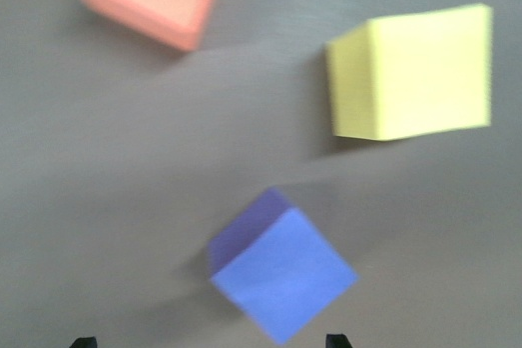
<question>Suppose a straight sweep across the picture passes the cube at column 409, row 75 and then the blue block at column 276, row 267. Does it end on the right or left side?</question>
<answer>left</answer>
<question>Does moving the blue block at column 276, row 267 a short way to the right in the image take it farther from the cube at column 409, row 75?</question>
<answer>no</answer>
